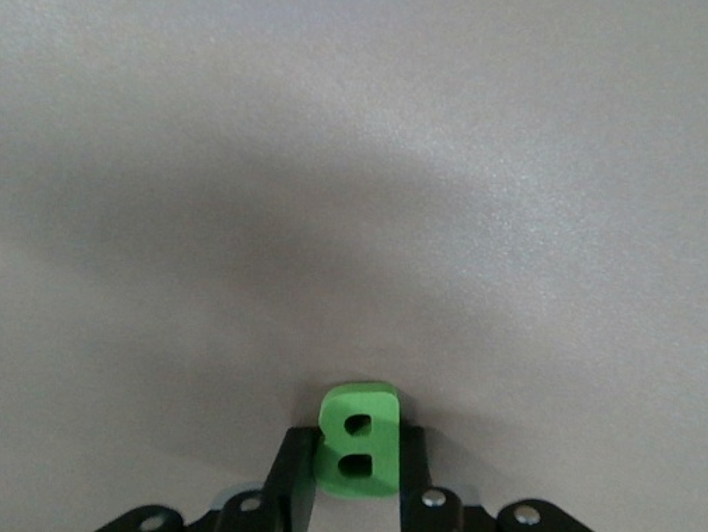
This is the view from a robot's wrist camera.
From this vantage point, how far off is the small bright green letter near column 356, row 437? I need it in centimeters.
14.6 centimetres.
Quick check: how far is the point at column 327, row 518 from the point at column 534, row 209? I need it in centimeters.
10.8 centimetres.
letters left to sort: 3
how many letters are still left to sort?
There are 3 letters left to sort.
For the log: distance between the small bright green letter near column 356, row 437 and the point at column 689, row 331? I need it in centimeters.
10.1 centimetres.
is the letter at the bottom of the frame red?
No, it's green.
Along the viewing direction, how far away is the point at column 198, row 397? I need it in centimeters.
15.7 centimetres.
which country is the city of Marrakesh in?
Morocco
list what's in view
A green letter B, black gripper fingers with metal screws, and a plain grey surface.
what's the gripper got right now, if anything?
It has a green letter B between its fingers.
